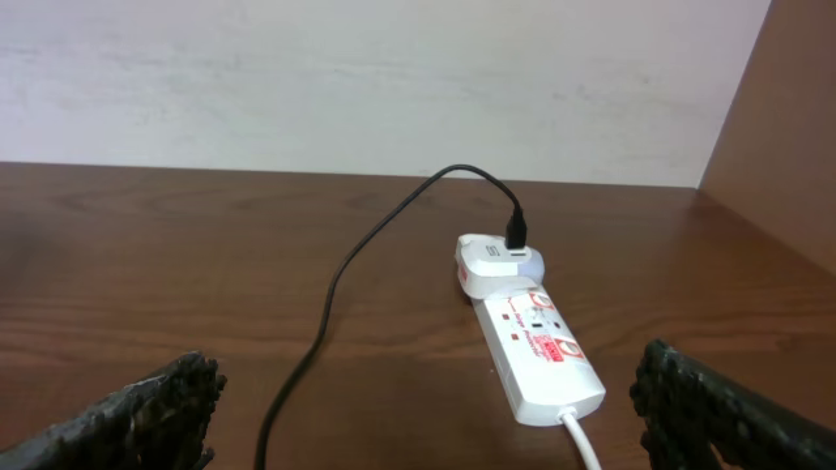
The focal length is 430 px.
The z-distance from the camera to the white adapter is 28 cm.
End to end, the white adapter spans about 16 cm.
